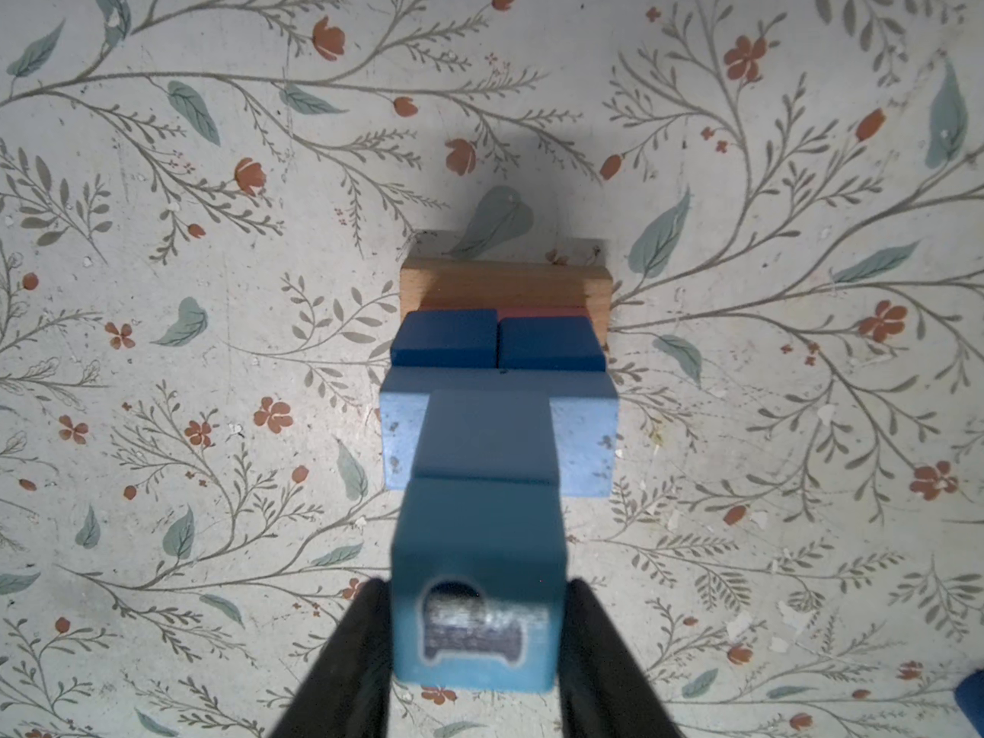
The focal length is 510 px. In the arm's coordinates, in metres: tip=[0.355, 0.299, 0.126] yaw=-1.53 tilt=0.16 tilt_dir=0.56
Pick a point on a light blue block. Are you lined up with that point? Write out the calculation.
Light blue block: pixel (480, 533)
Where the gripper would land: (471, 607)
Error right in the picture ~ 0.002 m
Error up in the picture ~ 0.018 m
Picture right, in the arm's axes = (cos(yaw), sin(yaw)) = (cos(-1.53), sin(-1.53)) = (0.041, -0.999)
Picture up, in the arm's axes = (-sin(yaw), cos(yaw)) = (0.999, 0.041)
Move = error right * picture right + error up * picture up = 0.002 * (0.041, -0.999) + 0.018 * (0.999, 0.041) = (0.018, -0.001) m
New position = tip + move = (0.355, 0.299) + (0.018, -0.001) = (0.373, 0.298) m
Length of the move = sqrt(0.018**2 + (-0.001)**2) = 0.018 m
Lined up (within 0.02 m)? 0.018 < 0.02, so yes
